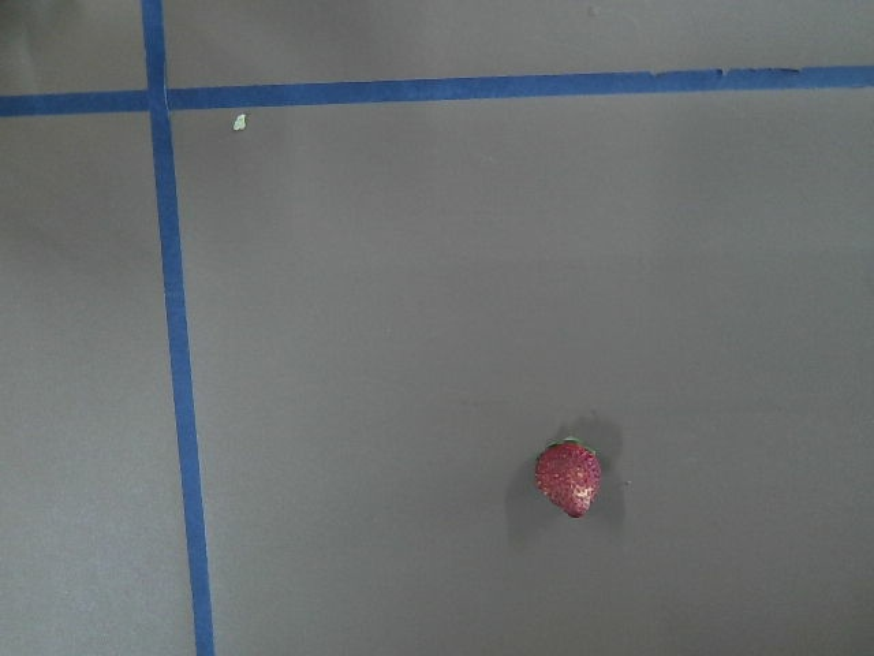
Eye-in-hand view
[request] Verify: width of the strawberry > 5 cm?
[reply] no
